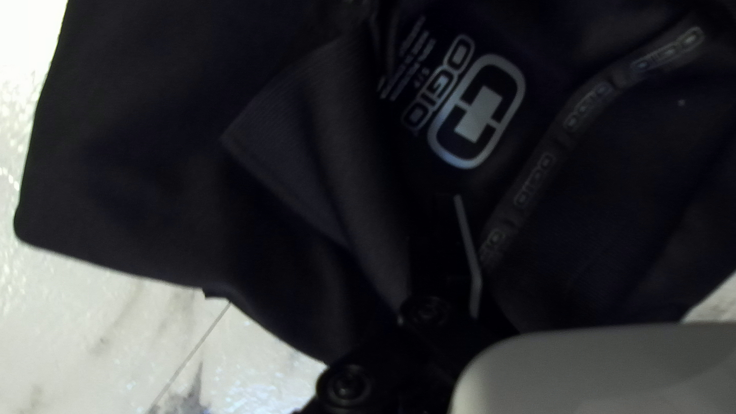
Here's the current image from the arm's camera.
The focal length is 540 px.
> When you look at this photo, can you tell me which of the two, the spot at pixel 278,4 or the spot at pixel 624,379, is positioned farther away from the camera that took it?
Probably the spot at pixel 278,4.
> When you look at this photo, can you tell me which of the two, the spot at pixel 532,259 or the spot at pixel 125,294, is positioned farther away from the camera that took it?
Probably the spot at pixel 125,294.
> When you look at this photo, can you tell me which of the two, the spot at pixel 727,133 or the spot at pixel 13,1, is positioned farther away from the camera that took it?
Probably the spot at pixel 13,1.
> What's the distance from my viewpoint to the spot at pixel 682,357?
About 7.4 cm.
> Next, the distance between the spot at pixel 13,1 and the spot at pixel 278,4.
They're about 12.4 cm apart.
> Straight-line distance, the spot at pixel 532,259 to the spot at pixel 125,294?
~19.3 cm
